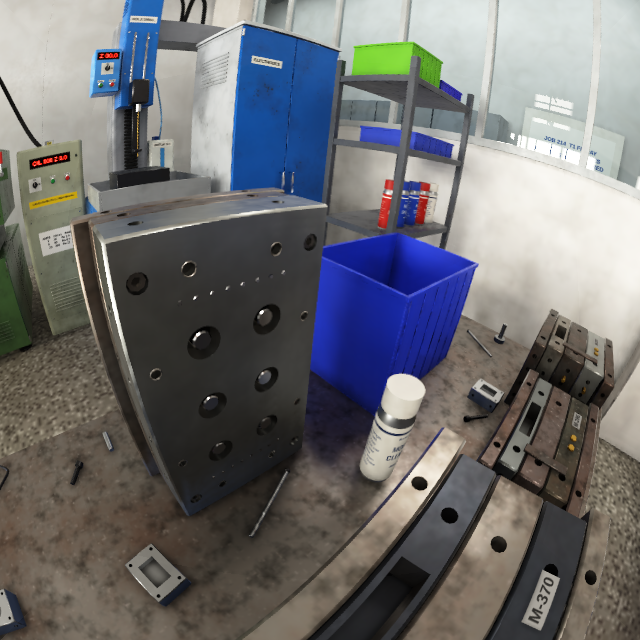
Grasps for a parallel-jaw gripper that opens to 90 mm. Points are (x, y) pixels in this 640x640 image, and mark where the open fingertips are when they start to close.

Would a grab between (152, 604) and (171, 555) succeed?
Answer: Yes

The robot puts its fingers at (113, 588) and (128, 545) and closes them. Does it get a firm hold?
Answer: No

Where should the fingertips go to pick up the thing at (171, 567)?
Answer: [[141, 592], [178, 561]]

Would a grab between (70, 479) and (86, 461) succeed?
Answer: No

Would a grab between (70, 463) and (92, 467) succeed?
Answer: Yes

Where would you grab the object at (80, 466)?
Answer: [[69, 466], [88, 474]]

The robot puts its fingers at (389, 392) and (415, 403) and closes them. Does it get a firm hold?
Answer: No

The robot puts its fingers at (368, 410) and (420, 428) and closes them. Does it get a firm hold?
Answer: No

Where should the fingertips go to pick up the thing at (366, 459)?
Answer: [[376, 394], [425, 410]]

